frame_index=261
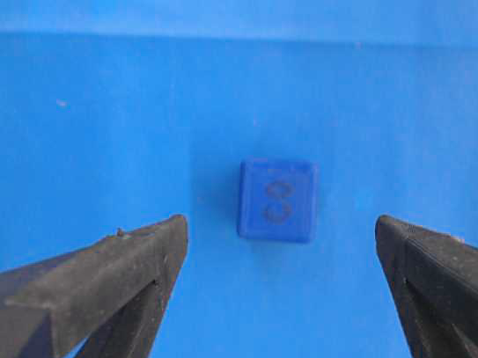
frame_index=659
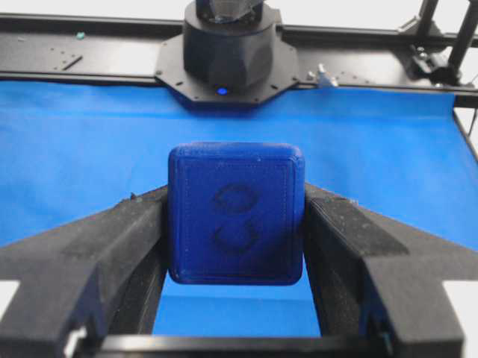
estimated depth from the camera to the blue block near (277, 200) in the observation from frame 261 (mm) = 273
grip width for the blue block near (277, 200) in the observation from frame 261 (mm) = 37
